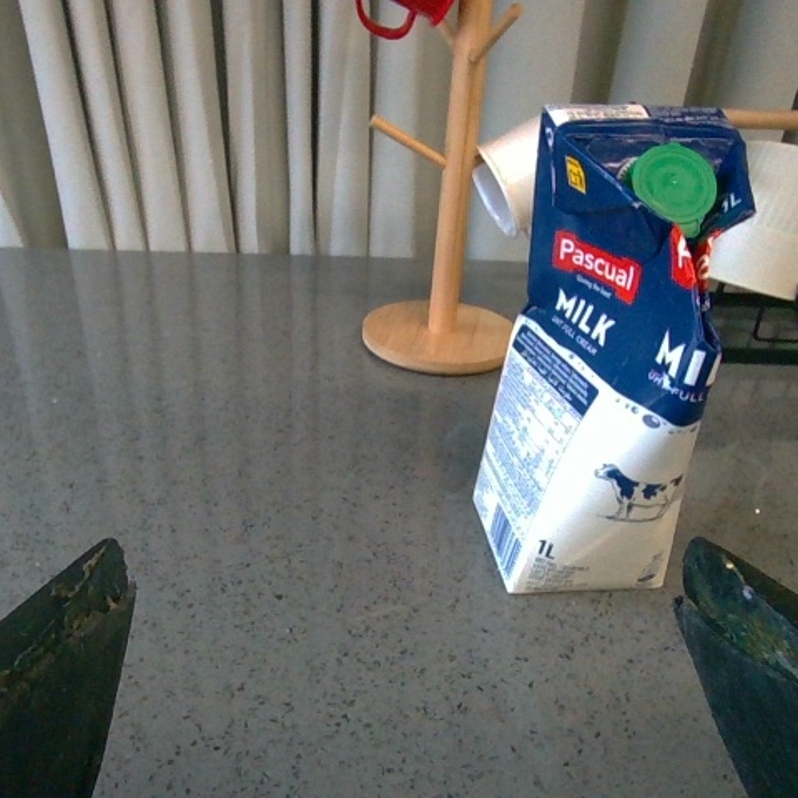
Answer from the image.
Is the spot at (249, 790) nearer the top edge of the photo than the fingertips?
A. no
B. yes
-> A
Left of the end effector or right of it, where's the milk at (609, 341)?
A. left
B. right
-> B
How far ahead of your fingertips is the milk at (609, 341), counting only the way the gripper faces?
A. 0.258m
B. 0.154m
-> B
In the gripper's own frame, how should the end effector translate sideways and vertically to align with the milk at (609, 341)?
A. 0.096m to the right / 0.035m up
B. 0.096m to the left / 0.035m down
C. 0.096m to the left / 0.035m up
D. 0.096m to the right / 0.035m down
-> D
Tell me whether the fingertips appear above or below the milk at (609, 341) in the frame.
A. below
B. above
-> A
